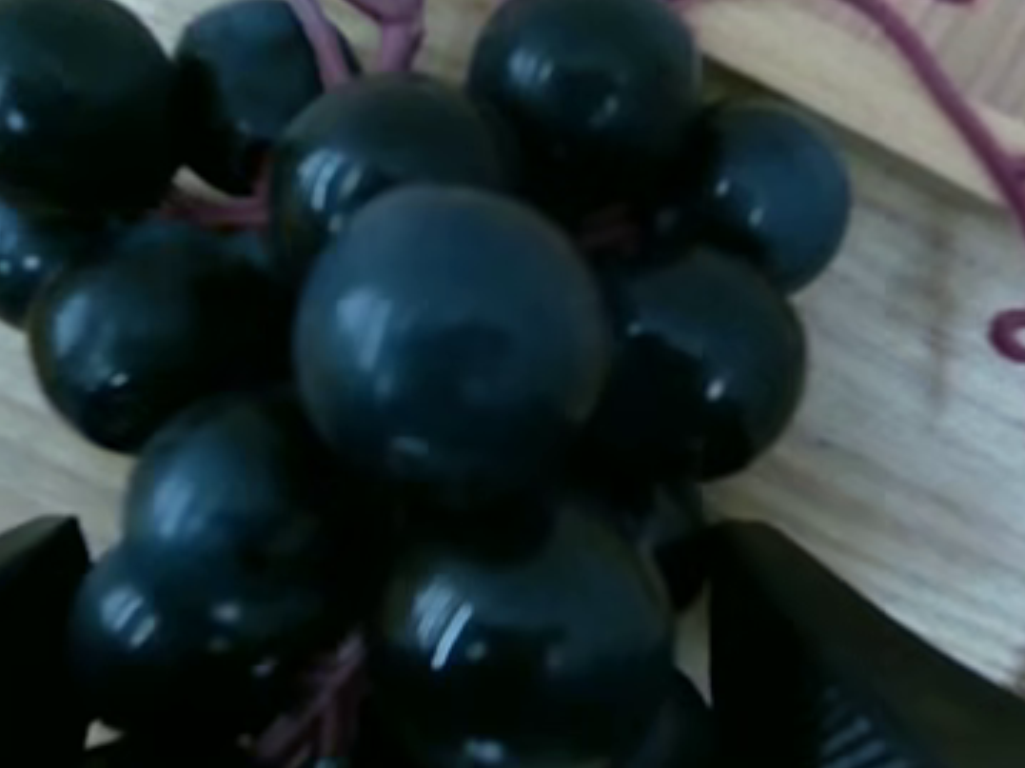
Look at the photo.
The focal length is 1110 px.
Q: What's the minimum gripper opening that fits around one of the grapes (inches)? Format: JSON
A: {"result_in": 0.8}
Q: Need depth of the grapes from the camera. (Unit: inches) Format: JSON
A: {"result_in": 2.7}
